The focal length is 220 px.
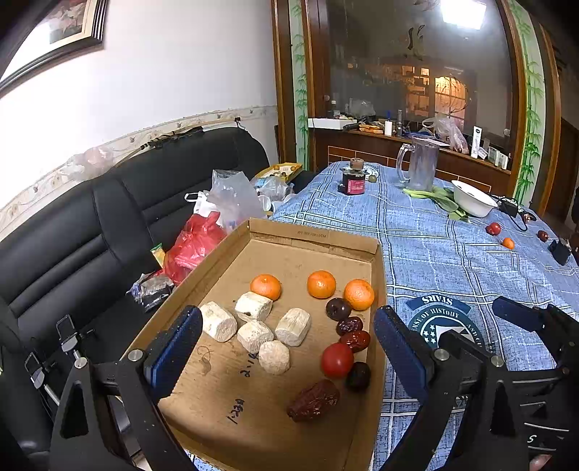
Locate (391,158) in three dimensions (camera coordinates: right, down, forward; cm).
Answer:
(53.8, -45.0, 101.9)

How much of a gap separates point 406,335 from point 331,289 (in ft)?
0.551

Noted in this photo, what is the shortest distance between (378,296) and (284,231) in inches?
6.56

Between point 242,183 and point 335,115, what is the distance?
0.885 m

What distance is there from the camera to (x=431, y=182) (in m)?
0.500

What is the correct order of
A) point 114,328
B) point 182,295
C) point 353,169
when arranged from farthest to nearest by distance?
point 114,328 > point 353,169 > point 182,295

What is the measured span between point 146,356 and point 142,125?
1.258 m

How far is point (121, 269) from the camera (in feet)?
2.310

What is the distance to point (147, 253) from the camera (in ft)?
2.599

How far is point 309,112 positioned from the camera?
1.199 metres

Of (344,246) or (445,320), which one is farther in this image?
(344,246)

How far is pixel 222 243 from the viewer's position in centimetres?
28.4

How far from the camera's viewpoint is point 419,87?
85.7 centimetres

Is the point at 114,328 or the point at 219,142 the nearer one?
the point at 114,328

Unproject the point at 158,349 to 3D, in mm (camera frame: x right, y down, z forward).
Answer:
(-50, 41, 68)

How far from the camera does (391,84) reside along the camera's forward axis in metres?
0.944

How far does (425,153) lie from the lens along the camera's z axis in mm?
459

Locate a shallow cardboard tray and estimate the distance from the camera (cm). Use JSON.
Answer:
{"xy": [311, 237], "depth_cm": 32.5}

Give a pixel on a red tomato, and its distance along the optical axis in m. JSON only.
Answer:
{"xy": [336, 360], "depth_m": 0.162}
